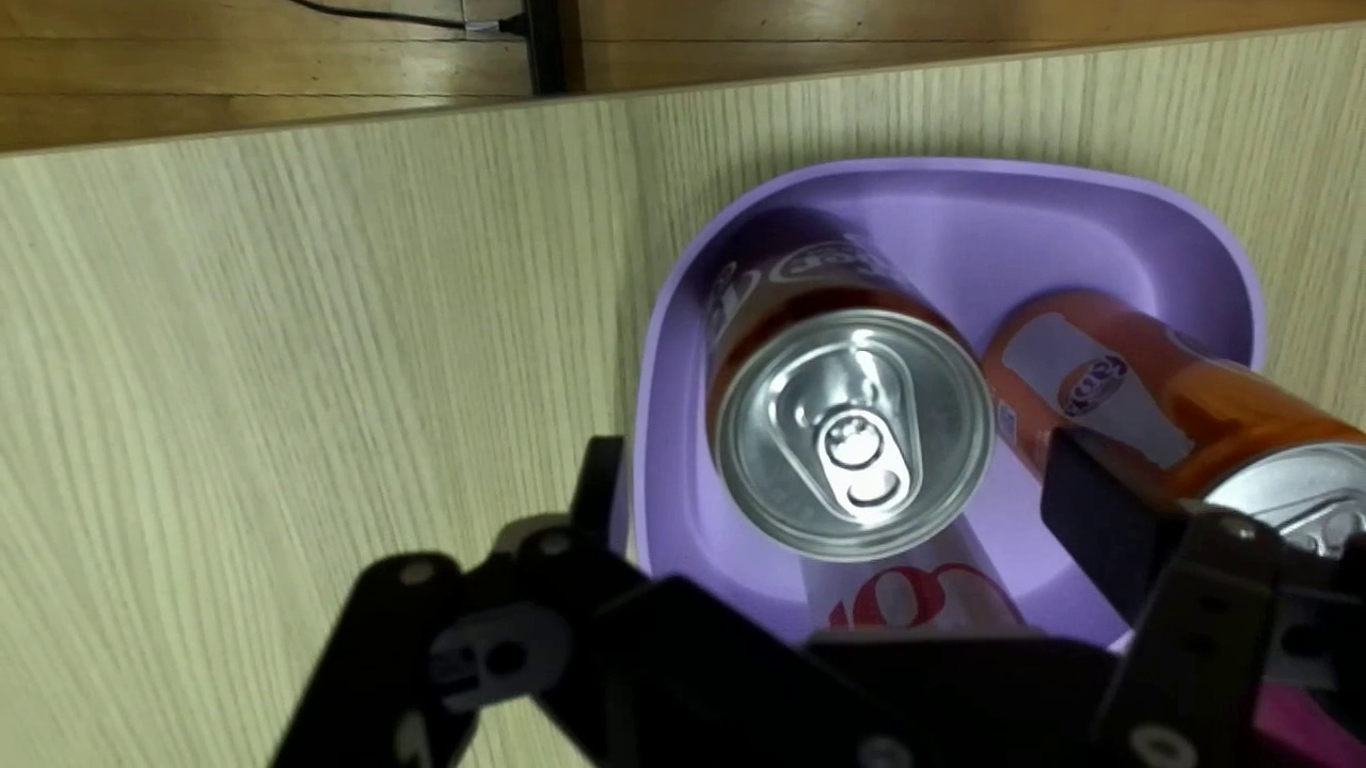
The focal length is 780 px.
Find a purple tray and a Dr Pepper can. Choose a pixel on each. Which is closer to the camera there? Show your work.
Purple tray: pixel (1003, 230), depth: about 24.1 cm
Dr Pepper can: pixel (851, 438), depth: about 15.5 cm
Depths: 15.5 < 24.1
Closer to the camera: Dr Pepper can
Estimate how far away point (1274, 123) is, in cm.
23.3
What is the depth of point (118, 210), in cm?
23.9
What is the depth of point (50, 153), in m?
0.23
